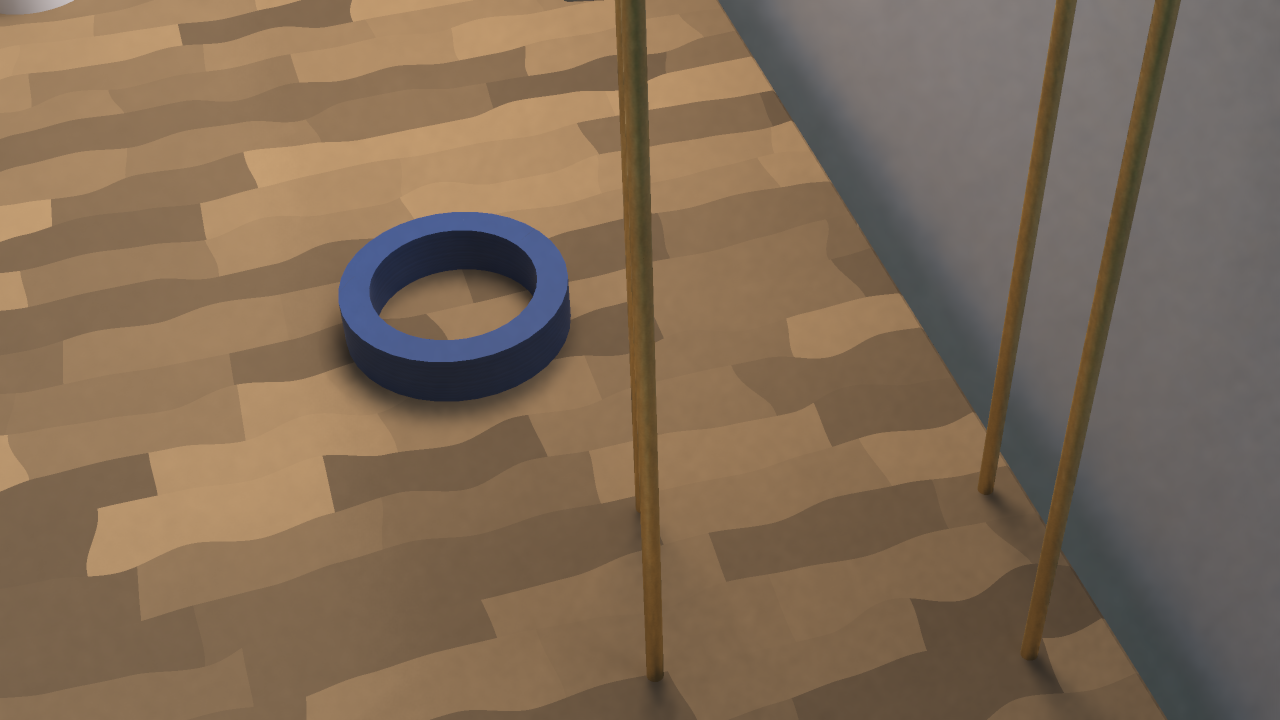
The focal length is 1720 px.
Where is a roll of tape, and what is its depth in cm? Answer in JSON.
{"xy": [458, 358], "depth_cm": 74.2}
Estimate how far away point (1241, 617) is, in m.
0.611
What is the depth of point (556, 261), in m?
0.788
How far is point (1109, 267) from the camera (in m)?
0.515
